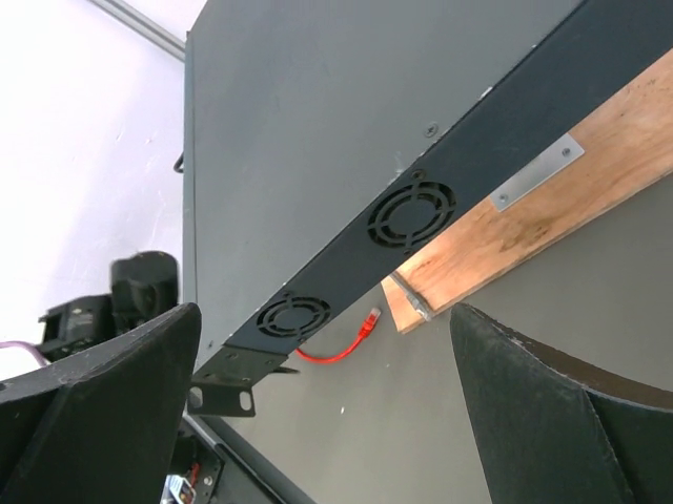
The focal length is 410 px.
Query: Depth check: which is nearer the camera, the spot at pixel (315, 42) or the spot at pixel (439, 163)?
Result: the spot at pixel (439, 163)
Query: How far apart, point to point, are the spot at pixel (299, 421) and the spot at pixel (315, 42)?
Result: 50.6 centimetres
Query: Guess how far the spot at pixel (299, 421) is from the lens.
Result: 58.5 centimetres
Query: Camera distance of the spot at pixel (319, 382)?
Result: 58.2 centimetres
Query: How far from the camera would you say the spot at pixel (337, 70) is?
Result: 20.1 centimetres
